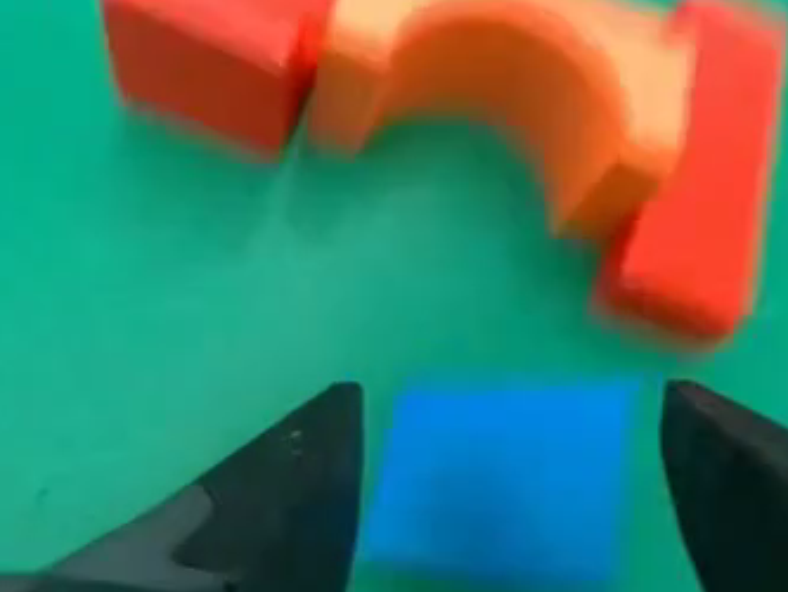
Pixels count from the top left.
From the camera's view, which side of the red U-shaped block near (218, 13) should you push, right or left, to slide it away from the small red block near (685, 252)? Answer: right
If something is placed just right of the red U-shaped block near (218, 13) in the picture, is it on the side of the red U-shaped block near (218, 13) that faces the small red block near (685, 252)? Answer: yes
